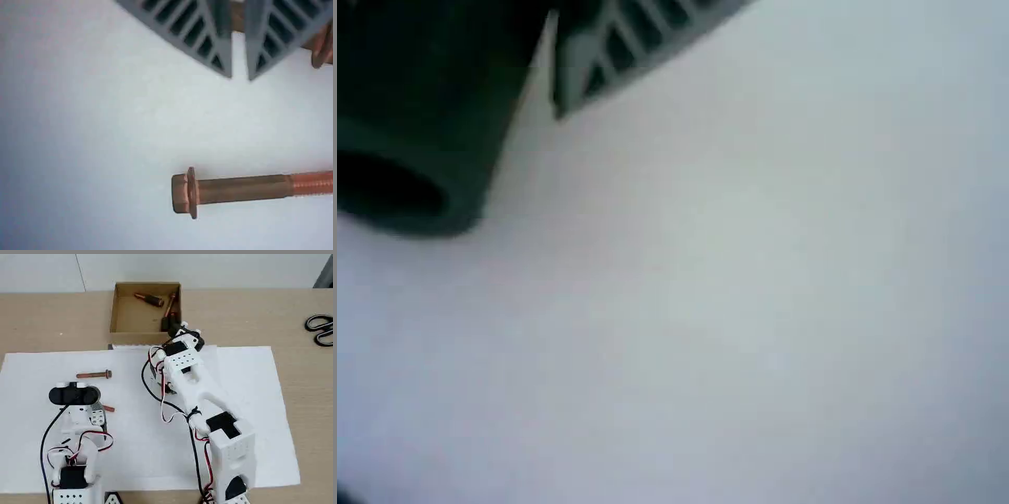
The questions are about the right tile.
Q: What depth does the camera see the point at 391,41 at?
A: 6.3 centimetres
